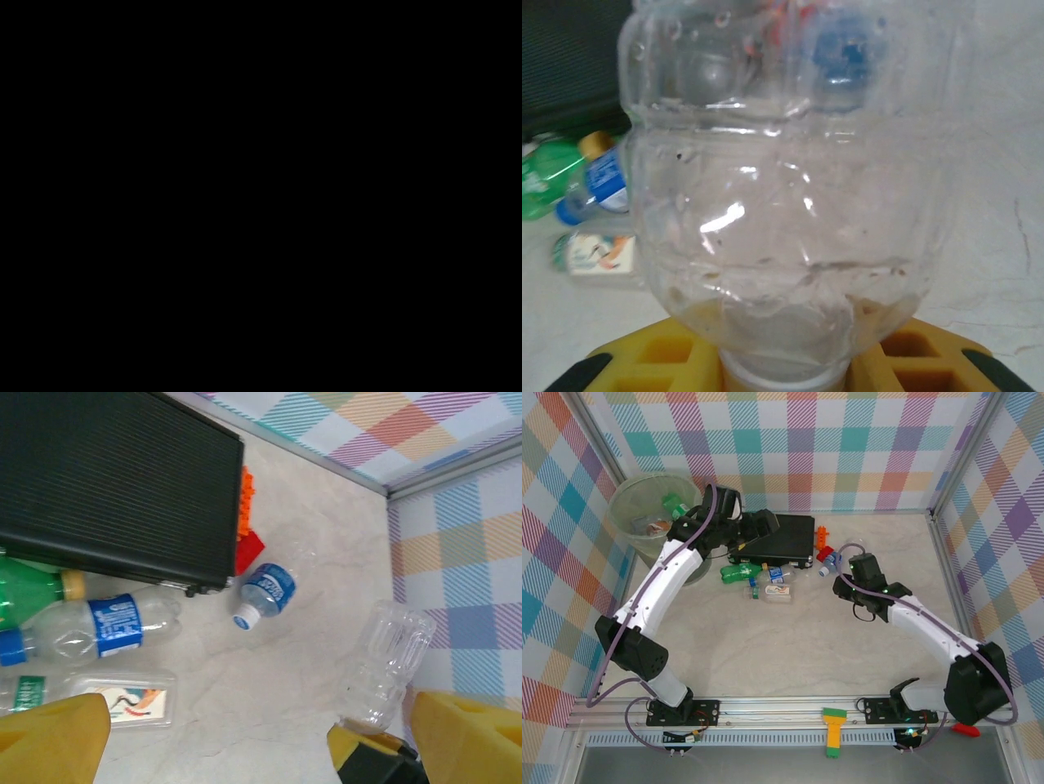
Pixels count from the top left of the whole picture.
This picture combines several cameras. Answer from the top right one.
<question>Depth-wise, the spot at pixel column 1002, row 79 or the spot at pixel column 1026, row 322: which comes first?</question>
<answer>The spot at pixel column 1026, row 322 is nearer the lens.</answer>
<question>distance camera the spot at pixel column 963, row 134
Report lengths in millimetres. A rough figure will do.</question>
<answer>It's roughly 213 millimeters from the lens.</answer>
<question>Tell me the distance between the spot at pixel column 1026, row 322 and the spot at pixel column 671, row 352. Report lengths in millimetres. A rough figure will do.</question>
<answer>They're about 203 millimeters apart.</answer>
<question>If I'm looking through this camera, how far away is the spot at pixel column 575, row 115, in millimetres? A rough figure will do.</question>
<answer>294 millimeters.</answer>
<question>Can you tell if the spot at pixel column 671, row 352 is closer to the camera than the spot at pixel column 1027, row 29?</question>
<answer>Yes.</answer>
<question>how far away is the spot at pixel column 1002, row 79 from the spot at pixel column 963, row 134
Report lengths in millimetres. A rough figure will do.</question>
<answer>About 43 millimeters, straight-line.</answer>
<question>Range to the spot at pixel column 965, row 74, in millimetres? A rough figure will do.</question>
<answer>It's roughly 219 millimeters from the lens.</answer>
